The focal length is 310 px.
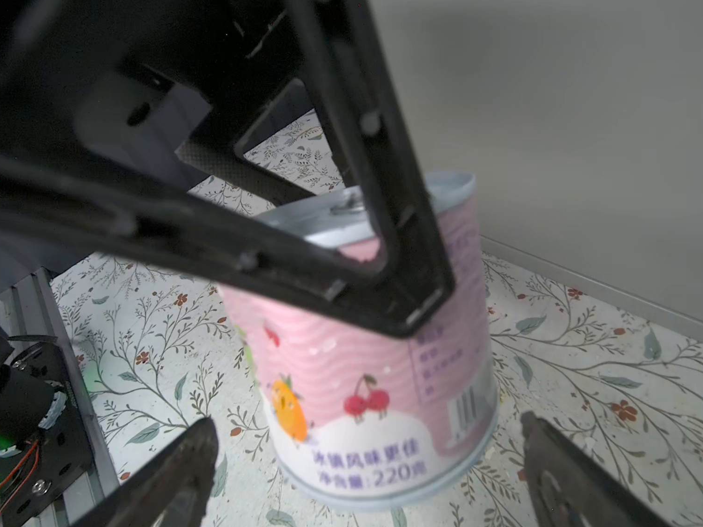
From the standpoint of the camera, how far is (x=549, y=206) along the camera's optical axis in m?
0.267

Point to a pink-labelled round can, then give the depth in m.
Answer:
(366,371), 0.064 m

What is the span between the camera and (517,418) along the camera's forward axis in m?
0.250

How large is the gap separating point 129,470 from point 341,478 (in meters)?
0.337

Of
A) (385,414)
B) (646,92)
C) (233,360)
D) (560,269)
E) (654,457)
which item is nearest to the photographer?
(385,414)

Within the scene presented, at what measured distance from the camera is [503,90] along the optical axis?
234 millimetres

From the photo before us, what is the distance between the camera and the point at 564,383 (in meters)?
0.256

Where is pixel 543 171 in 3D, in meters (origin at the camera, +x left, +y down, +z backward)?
(-0.162, -0.073, -0.252)

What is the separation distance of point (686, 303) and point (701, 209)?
0.087 meters

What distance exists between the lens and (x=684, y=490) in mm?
199

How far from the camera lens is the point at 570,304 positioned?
297 millimetres

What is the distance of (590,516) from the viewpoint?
63 millimetres

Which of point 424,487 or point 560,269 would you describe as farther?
point 560,269

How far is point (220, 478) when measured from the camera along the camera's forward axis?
282 mm

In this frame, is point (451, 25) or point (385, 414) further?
point (451, 25)

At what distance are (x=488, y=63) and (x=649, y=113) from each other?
0.110m

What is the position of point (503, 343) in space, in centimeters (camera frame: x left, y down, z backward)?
(-14.5, 7.2, -29.0)

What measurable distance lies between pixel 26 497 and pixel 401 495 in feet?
1.370
